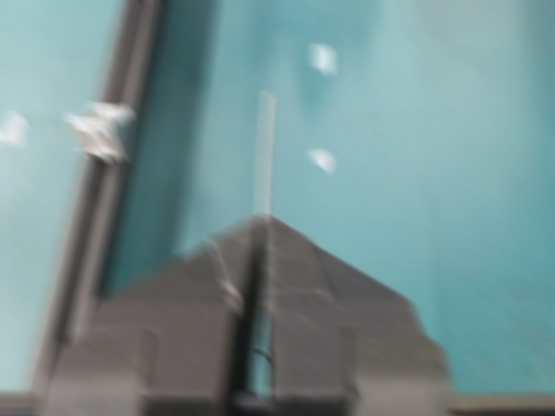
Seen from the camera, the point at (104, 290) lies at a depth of 26.1 centimetres.
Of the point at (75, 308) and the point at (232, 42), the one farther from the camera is the point at (232, 42).
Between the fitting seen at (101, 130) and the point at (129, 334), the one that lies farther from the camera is the fitting seen at (101, 130).
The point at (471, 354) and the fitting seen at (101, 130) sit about 20.5 centimetres from each other.
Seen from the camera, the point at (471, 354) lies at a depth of 27.6 centimetres.
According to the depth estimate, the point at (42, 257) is 29.2 centimetres from the camera.
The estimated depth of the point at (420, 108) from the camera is 33.6 centimetres.
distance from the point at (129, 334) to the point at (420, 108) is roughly 29.2 centimetres
